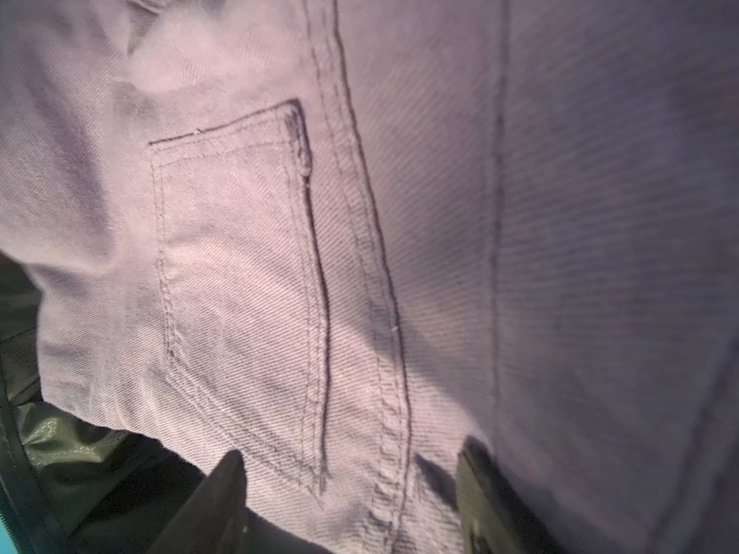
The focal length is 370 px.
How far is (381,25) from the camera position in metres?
0.08

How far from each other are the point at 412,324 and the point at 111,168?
14.1cm

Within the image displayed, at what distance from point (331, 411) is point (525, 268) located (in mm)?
74

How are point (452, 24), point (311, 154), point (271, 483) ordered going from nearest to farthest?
point (452, 24) < point (311, 154) < point (271, 483)

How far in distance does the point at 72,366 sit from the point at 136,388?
76 mm

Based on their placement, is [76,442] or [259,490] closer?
[259,490]

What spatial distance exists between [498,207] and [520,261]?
1.2 cm

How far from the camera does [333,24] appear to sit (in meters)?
0.08

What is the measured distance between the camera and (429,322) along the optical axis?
98mm

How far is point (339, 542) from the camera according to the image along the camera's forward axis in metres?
0.13

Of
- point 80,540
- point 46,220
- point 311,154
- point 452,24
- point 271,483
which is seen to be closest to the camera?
point 452,24

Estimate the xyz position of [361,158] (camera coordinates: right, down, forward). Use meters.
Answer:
(-0.002, -0.028, 0.092)

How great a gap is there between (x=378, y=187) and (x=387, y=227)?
0.033ft

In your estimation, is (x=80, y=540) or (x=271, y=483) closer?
(x=271, y=483)

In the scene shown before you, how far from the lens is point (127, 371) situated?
181 millimetres

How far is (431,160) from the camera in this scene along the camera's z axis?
85 mm

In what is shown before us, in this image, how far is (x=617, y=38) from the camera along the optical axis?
0.204 ft

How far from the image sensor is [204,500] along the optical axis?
0.237 ft

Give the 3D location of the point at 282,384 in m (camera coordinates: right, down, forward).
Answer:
(-0.031, 0.035, 0.128)

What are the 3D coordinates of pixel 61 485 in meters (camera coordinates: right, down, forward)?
(-0.208, 0.132, 0.234)

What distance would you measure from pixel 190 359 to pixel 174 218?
0.06m

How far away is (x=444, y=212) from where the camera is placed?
0.09 m
